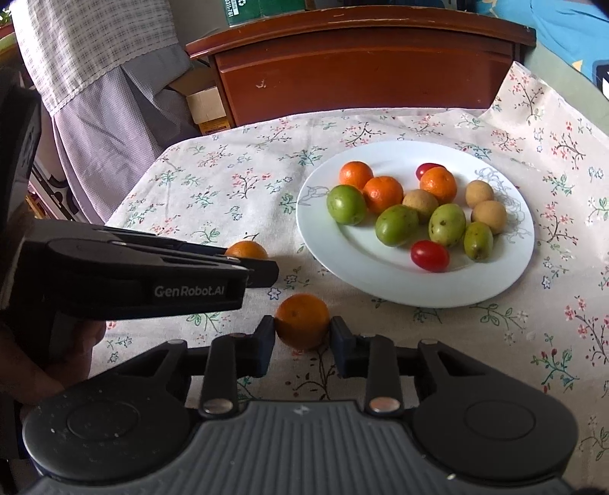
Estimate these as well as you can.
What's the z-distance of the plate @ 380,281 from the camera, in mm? 175
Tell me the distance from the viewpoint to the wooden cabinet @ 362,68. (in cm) 31.5
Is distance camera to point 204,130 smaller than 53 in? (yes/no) Yes.
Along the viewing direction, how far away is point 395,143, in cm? 28.1
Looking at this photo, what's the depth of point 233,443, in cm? 4.5
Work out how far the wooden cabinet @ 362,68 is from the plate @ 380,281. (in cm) 30.5
